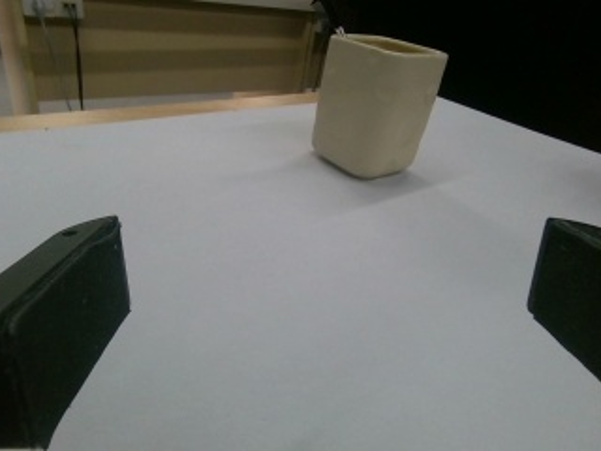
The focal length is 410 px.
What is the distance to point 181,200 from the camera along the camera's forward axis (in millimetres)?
288

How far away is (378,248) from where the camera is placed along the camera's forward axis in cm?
27.7

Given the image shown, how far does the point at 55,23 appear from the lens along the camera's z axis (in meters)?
1.260

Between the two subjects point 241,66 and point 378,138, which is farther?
point 241,66

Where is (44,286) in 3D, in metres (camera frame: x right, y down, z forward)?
(-0.042, 0.010, 0.065)

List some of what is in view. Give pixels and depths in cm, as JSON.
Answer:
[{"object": "cup", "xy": [374, 104], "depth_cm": 32.5}]

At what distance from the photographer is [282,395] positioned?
0.172 metres

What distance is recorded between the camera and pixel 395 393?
182 millimetres

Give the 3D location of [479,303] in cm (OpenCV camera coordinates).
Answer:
(10.6, 4.6, 24.5)

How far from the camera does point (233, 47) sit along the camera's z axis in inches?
67.25

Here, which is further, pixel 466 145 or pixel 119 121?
pixel 466 145

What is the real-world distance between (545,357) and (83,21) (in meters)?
1.580

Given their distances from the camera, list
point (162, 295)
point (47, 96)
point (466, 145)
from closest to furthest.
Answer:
1. point (162, 295)
2. point (466, 145)
3. point (47, 96)

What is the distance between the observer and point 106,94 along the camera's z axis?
1.475 meters

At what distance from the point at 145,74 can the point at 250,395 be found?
1.615 meters

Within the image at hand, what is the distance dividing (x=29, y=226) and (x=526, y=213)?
1.246 ft

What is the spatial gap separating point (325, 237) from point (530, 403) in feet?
0.475

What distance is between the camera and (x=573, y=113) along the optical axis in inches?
37.60
